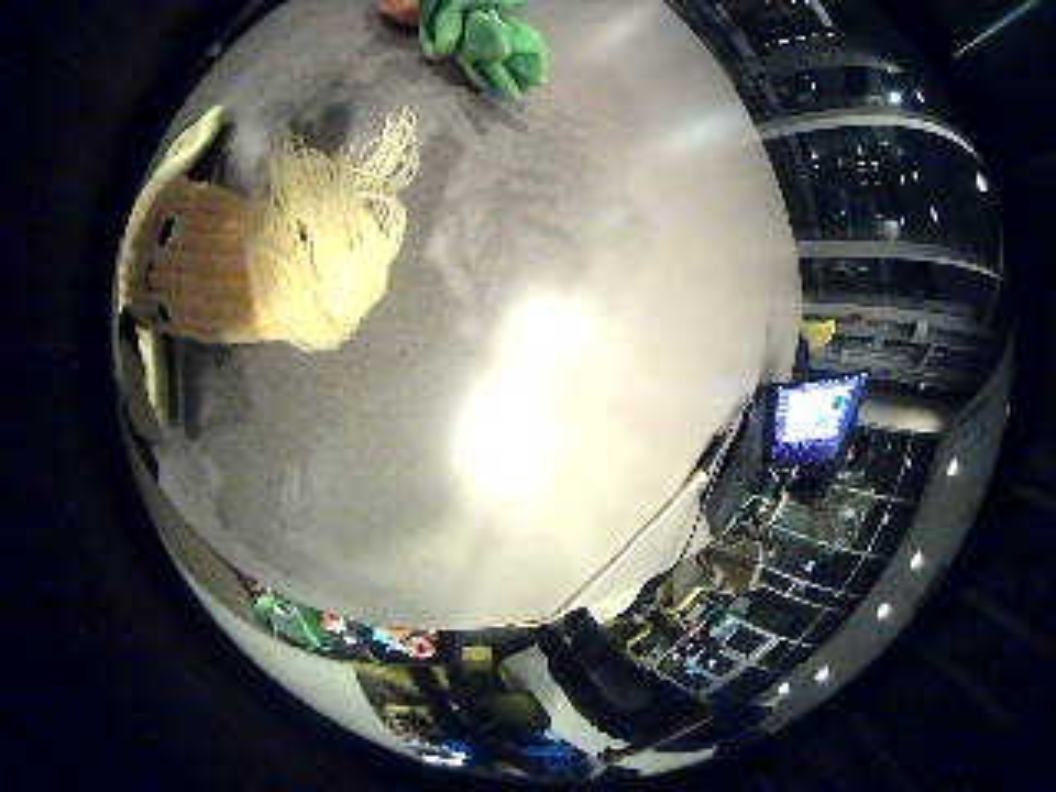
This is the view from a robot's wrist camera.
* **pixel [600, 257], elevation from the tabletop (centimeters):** 0.0
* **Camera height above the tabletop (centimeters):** 11.7
